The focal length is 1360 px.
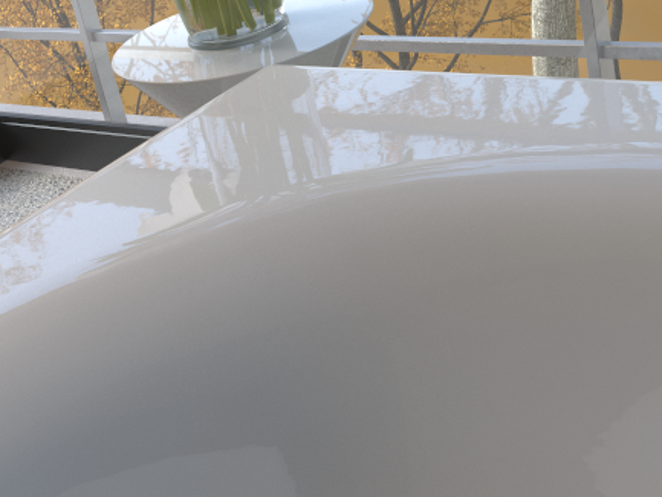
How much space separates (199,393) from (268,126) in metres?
0.31

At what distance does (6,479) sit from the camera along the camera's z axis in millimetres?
886

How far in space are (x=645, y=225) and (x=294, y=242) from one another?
247mm

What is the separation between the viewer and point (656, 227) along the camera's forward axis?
95 centimetres

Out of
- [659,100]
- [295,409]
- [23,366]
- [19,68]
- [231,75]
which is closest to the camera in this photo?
[23,366]

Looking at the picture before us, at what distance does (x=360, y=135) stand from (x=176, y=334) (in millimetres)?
258

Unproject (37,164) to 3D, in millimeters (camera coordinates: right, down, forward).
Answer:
(-590, -169, 2685)

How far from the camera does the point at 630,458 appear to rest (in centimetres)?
97

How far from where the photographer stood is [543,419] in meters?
0.98

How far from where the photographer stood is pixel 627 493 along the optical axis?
0.97 meters

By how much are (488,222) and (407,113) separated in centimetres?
19

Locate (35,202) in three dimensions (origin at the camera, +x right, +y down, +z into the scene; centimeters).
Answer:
(-55, -9, 250)

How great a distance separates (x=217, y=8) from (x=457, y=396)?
0.64 meters

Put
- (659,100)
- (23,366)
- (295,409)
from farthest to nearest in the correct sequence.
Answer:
(659,100)
(295,409)
(23,366)

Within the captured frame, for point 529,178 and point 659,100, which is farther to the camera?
point 659,100

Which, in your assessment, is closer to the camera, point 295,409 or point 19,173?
point 295,409

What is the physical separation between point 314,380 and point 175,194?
205mm

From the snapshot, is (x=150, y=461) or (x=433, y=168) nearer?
(x=150, y=461)

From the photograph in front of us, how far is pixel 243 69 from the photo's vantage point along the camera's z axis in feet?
4.66

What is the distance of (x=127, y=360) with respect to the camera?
951mm

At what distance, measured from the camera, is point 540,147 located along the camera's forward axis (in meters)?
1.03

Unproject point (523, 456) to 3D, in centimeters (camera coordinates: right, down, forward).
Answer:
(13, 15, 99)

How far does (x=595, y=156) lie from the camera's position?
3.29ft
